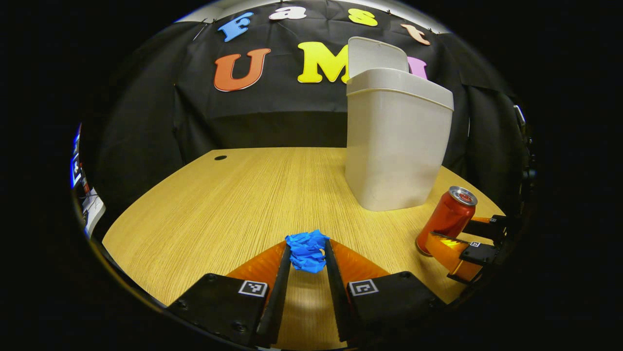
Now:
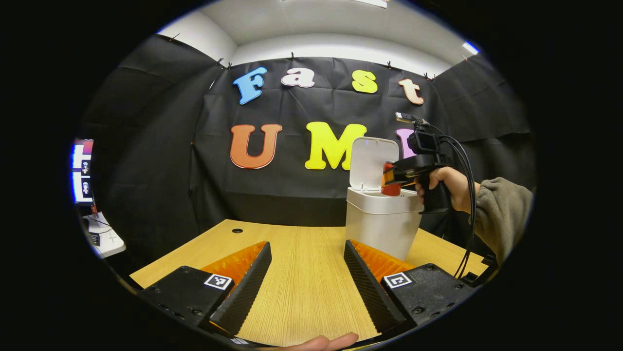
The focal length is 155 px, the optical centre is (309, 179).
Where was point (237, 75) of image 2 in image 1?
[222, 24]
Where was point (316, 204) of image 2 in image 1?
[312, 122]
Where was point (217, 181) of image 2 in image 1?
[201, 111]
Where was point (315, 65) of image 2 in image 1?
[306, 4]
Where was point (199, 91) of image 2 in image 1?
[182, 44]
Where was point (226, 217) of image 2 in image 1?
[212, 147]
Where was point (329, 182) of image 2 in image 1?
[326, 96]
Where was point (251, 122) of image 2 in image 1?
[237, 52]
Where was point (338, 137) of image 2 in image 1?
[335, 54]
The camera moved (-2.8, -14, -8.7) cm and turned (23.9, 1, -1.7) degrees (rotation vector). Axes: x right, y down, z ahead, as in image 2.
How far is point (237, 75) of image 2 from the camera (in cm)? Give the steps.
Same point in image 1: (222, 24)
Lens distortion: too large to triangulate
Depth by eye: about 74.6 cm
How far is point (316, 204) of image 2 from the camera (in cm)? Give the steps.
Same point in image 1: (312, 122)
Lens distortion: too large to triangulate
Depth by eye: about 74.7 cm
